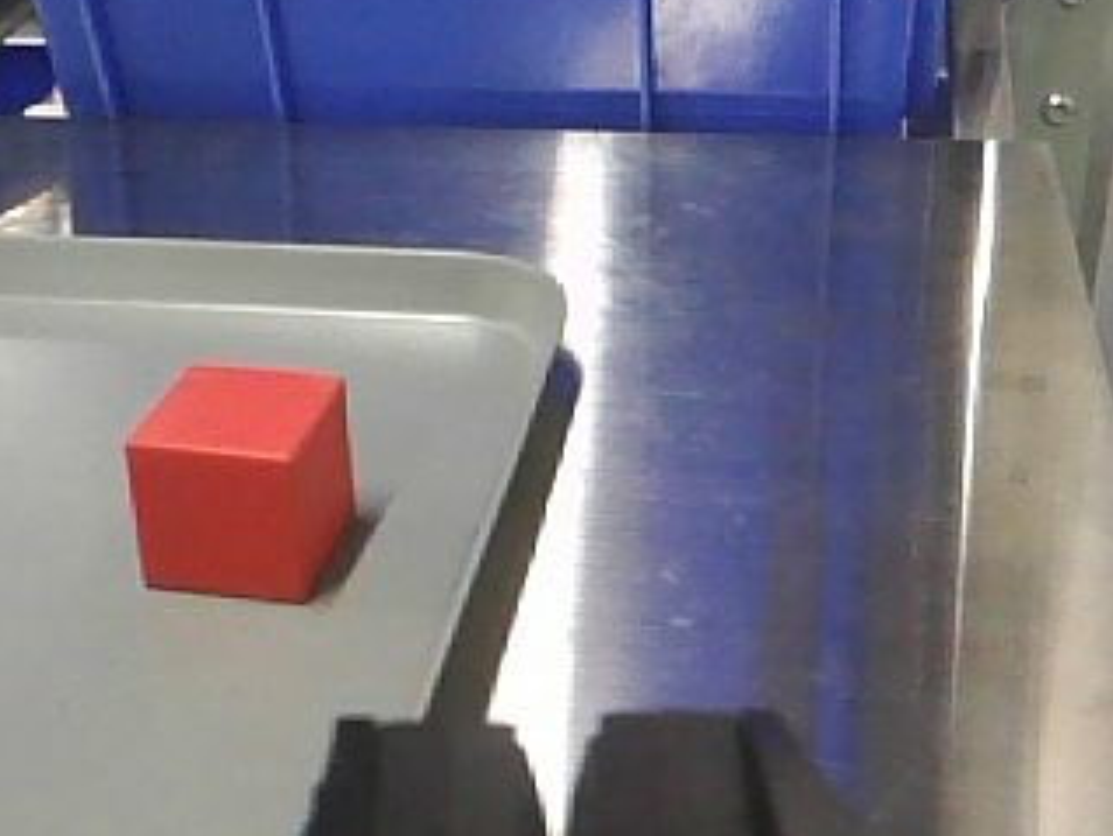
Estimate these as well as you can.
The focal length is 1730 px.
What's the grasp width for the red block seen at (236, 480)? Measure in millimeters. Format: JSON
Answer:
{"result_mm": 47}
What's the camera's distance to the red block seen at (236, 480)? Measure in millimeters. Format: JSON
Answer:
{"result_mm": 341}
